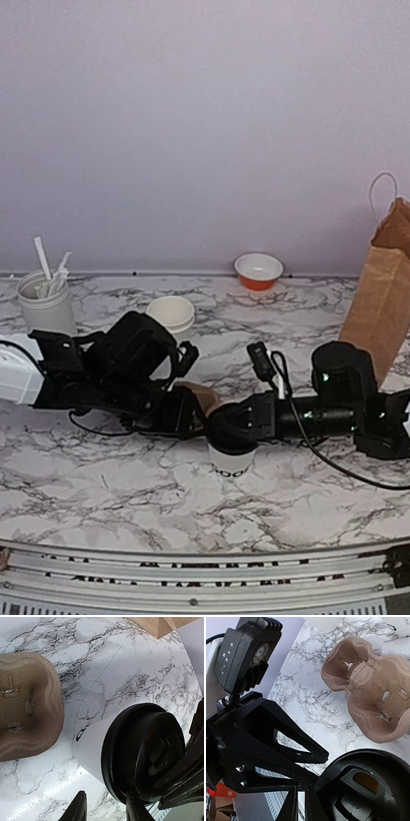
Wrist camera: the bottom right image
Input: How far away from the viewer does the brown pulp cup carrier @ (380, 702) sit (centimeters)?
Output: 20.4cm or so.
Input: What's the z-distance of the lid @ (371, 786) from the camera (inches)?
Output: Close to 2.9in.
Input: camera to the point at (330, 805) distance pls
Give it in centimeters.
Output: Depth: 8.4cm.
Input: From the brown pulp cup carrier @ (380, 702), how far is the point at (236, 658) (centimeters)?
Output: 20.0cm or so.
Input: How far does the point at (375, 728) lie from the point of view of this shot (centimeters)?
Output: 16.4cm from the camera.
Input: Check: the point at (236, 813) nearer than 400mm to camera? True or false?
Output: False.
